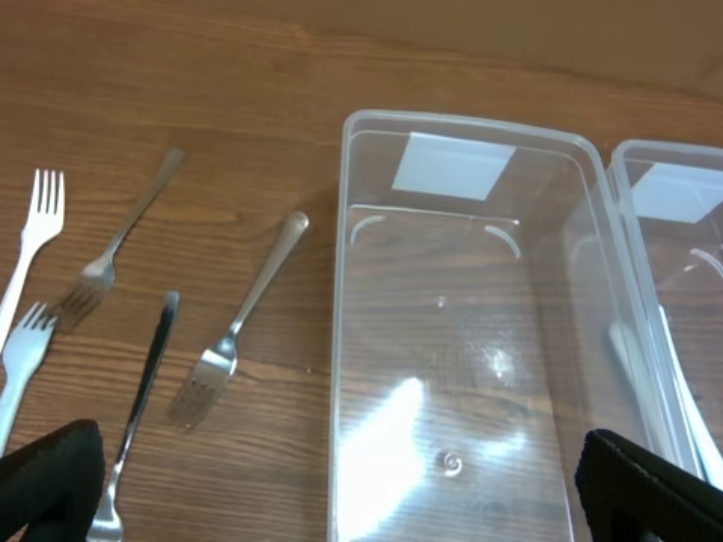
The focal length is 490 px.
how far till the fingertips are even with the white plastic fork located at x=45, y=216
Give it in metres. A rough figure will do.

Something like 0.29 m.

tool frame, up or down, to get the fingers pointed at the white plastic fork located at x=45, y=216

For pointing at the white plastic fork located at x=45, y=216, the required vertical shift in the tool frame is down.

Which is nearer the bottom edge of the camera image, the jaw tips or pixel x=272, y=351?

The jaw tips are closer to the bottom edge than pixel x=272, y=351.

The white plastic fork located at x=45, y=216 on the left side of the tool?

yes

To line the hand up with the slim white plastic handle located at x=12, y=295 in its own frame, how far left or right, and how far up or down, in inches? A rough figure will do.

The sideways and vertical offset from the gripper's axis to the slim white plastic handle located at x=12, y=295 is 9 in to the left and 4 in down.

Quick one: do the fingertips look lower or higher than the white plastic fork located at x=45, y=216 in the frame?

The fingertips are lower in the frame.

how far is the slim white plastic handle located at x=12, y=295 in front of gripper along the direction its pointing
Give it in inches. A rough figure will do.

9 in from the fingertips.

